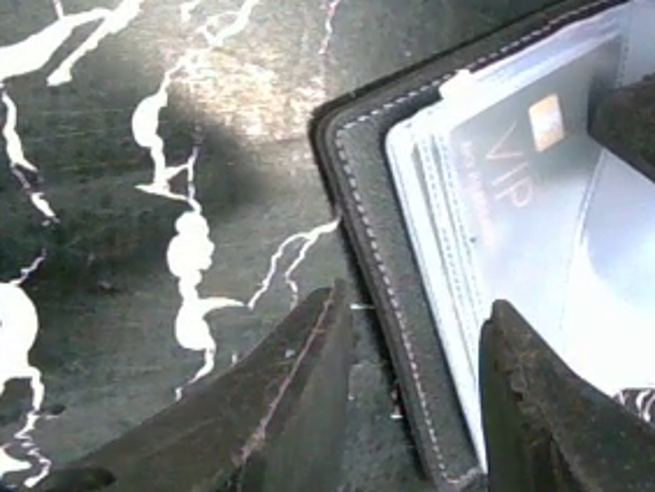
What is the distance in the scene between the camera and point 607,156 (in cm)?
20.1

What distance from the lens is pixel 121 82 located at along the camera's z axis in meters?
0.16

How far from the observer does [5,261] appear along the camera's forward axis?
0.522 ft

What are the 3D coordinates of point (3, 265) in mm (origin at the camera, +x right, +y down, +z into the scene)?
(-54, 3, 159)

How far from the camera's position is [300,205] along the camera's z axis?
0.18 m

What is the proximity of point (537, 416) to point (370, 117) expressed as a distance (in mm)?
101

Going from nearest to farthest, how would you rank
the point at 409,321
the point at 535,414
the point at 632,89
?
the point at 535,414, the point at 632,89, the point at 409,321

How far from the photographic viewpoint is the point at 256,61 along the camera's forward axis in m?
0.17

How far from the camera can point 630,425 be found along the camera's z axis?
8.8cm

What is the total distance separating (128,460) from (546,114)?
0.14m

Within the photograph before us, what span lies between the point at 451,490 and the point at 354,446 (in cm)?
3.6

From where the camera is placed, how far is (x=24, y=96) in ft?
0.49

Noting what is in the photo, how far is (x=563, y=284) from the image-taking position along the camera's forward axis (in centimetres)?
20.9

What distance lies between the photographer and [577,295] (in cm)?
21.1

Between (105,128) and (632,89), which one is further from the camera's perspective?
(632,89)

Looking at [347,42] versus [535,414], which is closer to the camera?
[535,414]

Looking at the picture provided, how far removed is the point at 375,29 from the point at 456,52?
0.02m

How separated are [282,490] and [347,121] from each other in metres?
0.10

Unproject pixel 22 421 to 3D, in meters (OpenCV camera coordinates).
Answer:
(-0.054, 0.031, 0.171)

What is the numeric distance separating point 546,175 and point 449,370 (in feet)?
0.17

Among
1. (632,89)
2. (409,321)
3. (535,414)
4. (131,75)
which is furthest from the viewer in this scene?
(409,321)

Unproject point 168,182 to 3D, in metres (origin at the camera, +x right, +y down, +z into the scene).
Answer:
(-0.028, -0.012, 0.167)

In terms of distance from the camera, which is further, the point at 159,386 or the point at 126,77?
the point at 159,386
